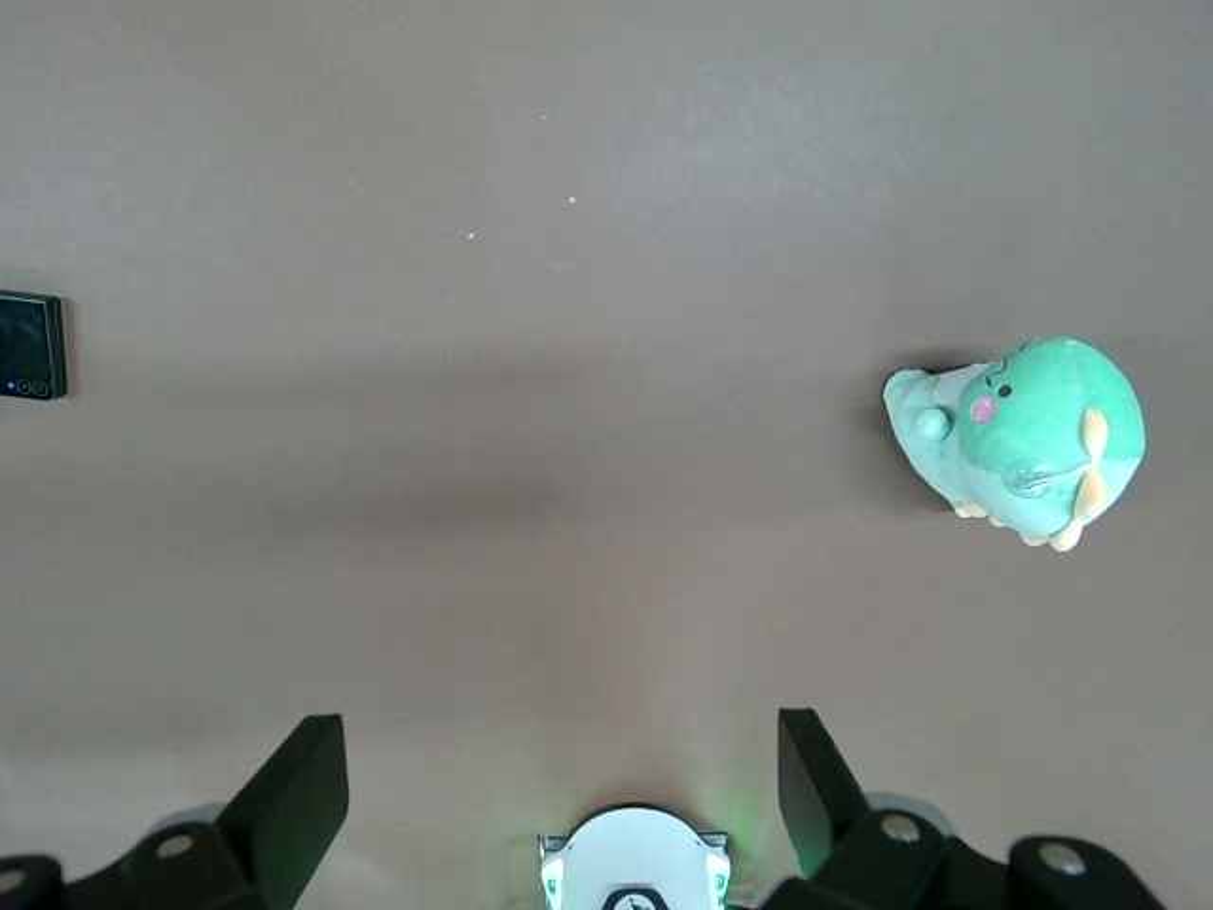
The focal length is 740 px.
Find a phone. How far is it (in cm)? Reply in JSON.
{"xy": [33, 344], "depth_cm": 57.9}
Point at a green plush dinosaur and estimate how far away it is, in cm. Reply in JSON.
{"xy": [1024, 436], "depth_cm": 43.2}
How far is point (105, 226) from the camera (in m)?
0.57
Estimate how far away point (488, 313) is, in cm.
58.0
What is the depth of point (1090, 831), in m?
0.71
